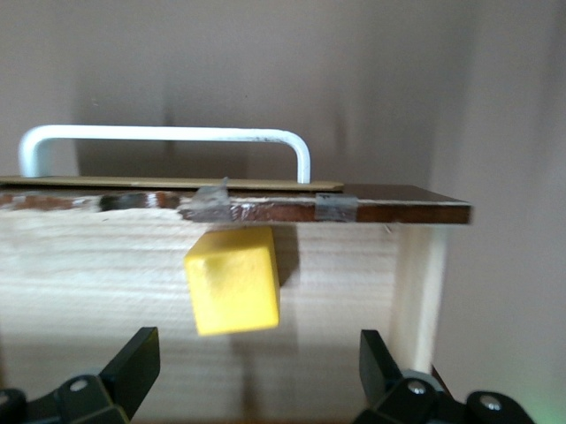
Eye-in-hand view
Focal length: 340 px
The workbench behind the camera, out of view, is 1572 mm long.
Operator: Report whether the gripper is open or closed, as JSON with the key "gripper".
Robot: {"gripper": "open"}
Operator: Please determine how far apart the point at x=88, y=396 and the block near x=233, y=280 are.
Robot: Close to 9.8 cm.
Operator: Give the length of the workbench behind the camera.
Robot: The workbench behind the camera is 1572 mm long.
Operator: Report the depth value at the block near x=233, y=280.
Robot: Somewhere near 19.3 cm.
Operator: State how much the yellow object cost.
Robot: Can't tell from the photo
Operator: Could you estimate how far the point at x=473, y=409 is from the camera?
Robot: I'd say 9.4 cm.
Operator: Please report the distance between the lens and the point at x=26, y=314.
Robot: Around 25.9 cm.
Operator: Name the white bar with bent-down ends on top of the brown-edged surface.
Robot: A handle
